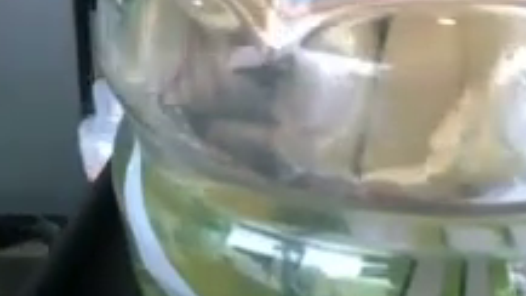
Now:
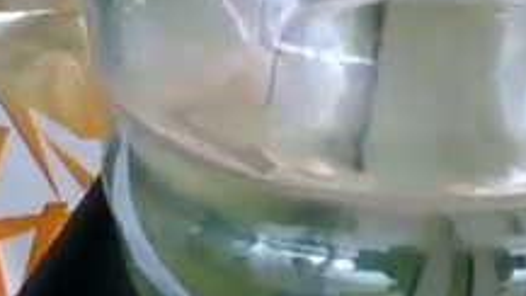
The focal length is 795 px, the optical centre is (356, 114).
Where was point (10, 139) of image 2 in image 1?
out of view
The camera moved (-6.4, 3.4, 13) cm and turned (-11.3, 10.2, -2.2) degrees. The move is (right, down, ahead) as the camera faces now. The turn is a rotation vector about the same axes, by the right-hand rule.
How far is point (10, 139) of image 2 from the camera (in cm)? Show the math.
Same point in image 1: out of view, so can't triangulate
Depth ≈ 13.4 cm
